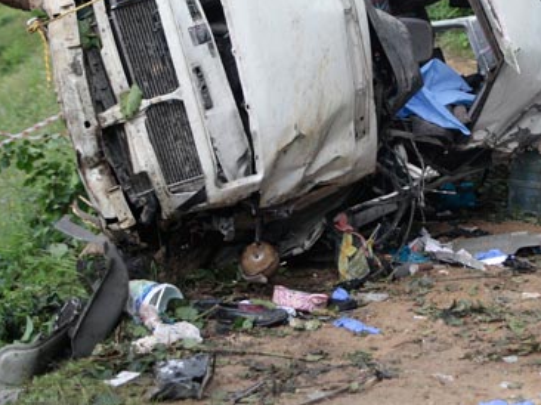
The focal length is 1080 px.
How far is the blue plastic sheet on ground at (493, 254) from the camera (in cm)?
629.3
